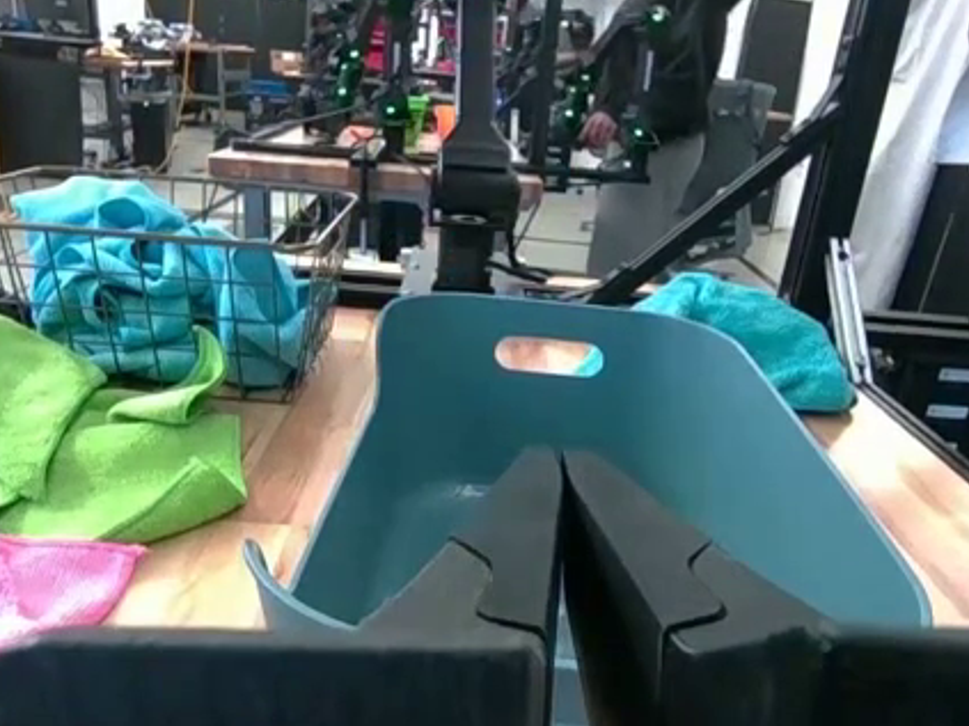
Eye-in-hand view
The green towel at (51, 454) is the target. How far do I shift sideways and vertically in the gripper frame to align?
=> 26.4 centimeters to the left and 14.0 centimeters down.
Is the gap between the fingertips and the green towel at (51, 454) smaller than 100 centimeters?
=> Yes.
